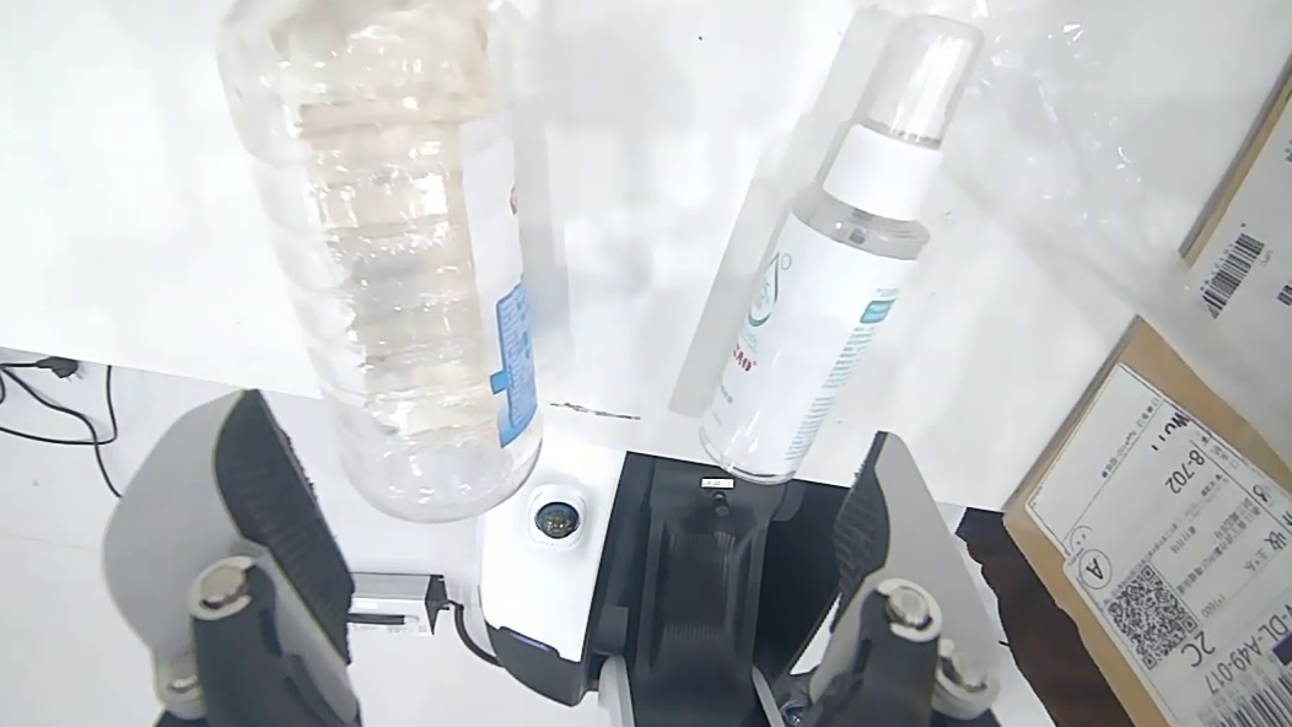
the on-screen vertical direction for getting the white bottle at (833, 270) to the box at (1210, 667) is down
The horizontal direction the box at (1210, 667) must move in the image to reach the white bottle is left.
